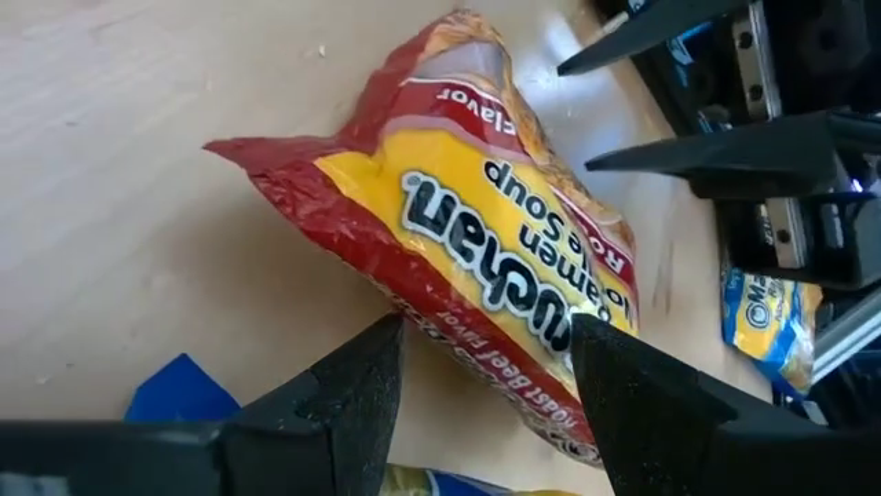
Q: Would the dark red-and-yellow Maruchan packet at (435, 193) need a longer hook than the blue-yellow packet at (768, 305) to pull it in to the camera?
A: no
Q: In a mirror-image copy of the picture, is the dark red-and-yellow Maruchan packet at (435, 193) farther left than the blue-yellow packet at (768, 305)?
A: no
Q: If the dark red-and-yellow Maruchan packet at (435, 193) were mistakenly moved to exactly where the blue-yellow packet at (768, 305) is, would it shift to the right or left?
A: right
